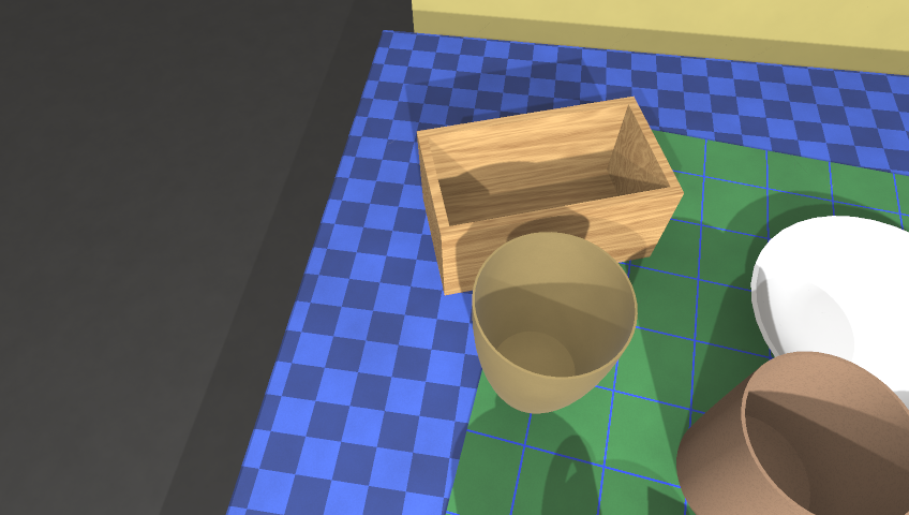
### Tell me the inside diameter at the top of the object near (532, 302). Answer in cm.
7.4

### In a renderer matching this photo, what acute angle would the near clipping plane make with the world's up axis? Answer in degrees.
59

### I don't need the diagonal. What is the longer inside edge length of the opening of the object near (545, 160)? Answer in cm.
13.0

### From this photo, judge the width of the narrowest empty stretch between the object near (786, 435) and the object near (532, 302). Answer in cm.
5.1

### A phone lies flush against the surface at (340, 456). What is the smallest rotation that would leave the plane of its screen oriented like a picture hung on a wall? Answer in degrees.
90

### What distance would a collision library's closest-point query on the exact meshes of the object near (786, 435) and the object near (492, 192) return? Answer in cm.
10.7

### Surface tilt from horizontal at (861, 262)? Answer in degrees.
31

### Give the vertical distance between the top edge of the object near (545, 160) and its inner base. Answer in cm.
6.4

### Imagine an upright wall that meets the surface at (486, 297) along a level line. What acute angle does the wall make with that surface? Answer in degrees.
4

